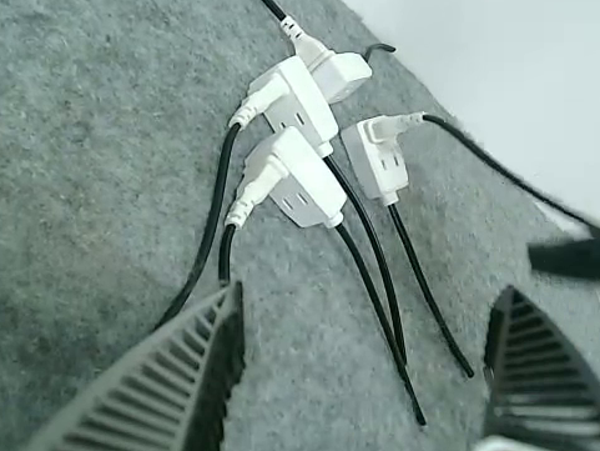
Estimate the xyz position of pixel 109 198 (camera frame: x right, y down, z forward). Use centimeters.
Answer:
(-7.4, -1.1, 21.7)

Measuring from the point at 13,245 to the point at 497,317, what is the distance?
150mm

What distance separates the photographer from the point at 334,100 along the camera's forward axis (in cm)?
36.8

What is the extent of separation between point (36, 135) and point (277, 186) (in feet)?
0.381

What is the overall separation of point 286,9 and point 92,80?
0.192 m

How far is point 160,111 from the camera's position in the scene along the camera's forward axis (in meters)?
0.256

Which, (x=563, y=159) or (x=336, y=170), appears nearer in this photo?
(x=336, y=170)

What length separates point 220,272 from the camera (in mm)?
246

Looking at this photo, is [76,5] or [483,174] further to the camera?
[483,174]

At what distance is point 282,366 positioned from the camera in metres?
0.255

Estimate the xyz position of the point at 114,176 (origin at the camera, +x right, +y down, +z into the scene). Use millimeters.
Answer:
(-74, -19, 222)

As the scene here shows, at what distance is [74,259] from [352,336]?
0.157 meters

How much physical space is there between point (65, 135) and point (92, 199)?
0.026 metres

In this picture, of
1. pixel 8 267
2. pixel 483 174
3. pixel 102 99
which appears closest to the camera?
pixel 8 267

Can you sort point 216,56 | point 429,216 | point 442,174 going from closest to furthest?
point 216,56, point 429,216, point 442,174

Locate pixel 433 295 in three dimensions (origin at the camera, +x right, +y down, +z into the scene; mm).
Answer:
(92, 48, 390)

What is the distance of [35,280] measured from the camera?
0.605ft

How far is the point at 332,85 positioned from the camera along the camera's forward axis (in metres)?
0.349

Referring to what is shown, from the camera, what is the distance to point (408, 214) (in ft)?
1.343

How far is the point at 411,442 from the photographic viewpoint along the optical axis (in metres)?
0.308

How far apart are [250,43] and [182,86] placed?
0.253 feet

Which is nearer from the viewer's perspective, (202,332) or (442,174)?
(202,332)

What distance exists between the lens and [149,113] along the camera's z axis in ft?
0.820
